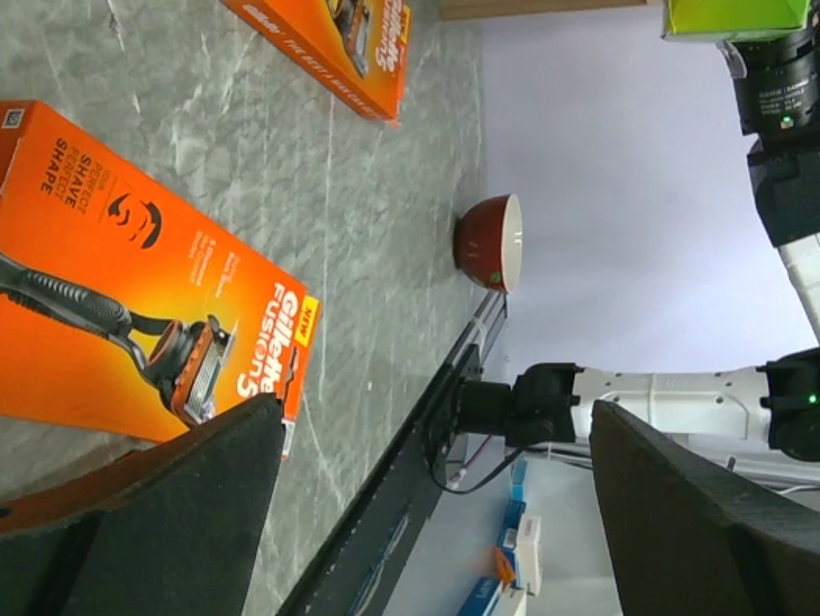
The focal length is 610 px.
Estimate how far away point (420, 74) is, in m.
0.573
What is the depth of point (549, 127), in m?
0.829
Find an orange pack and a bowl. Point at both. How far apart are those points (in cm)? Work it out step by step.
Orange pack: at (121, 315), depth ≈ 23.2 cm
Bowl: at (488, 232), depth ≈ 67.9 cm
Gap in the image plane ≈ 19.4 cm
Depth gap = 67.9 - 23.2 = 44.7 cm
Total distance = √(gap in the image plane² + depth gap²) = √(19.4² + 44.7²) = 48.7 cm
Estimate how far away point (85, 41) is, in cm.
23.3
